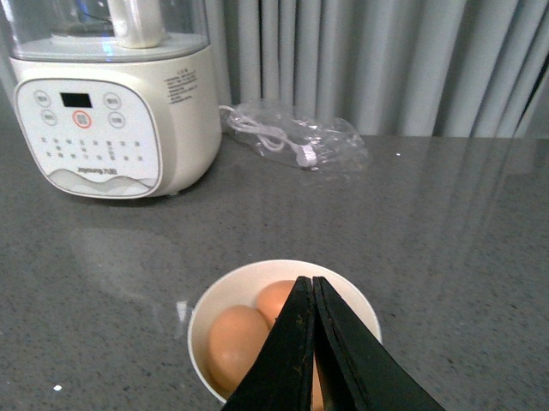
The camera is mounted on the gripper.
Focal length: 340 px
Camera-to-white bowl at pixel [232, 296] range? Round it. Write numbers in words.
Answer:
Twenty-four centimetres.
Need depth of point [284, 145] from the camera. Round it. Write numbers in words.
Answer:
Fifty-two centimetres.
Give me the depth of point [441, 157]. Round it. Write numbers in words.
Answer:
Fifty-four centimetres.
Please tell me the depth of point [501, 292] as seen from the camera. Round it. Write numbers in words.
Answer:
Thirty centimetres.
